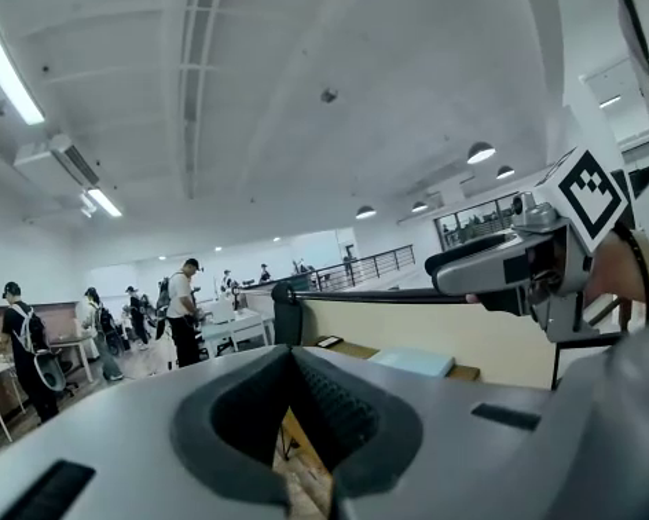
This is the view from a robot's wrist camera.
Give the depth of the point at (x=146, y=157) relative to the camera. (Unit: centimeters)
That's 227.2 centimeters.
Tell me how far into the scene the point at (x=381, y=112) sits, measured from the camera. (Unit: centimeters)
It's roughly 321.8 centimeters from the lens.
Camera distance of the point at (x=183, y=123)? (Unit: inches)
About 76.2 inches from the camera.
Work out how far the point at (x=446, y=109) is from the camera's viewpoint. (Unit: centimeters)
It's about 337.1 centimeters away.
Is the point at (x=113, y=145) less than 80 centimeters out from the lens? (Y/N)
N
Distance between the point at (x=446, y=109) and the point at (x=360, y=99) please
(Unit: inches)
Around 78.9 inches.
